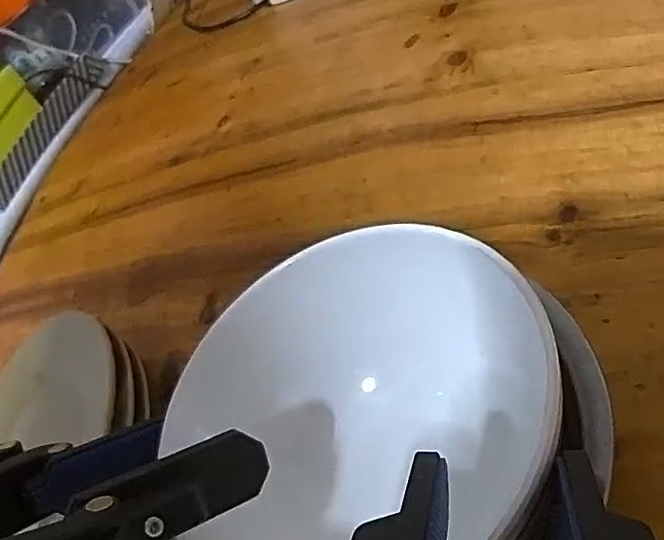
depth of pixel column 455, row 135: 27 cm
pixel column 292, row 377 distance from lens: 18 cm
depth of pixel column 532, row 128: 25 cm
